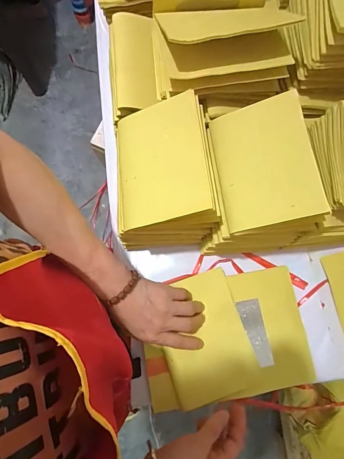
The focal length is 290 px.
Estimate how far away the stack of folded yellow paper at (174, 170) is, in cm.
39.4
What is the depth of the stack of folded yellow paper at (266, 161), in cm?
39.0
